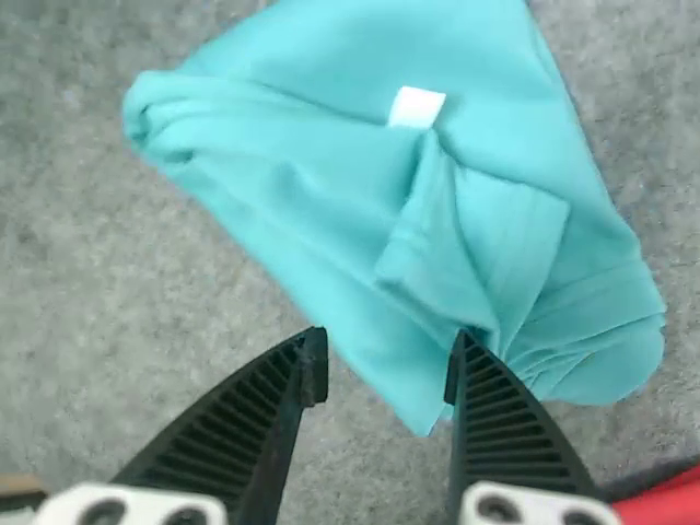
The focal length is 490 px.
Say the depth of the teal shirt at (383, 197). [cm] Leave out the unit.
14.9
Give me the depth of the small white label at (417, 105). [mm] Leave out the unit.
164
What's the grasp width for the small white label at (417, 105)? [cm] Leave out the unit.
1.5
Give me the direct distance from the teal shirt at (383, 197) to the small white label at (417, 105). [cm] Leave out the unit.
3.7
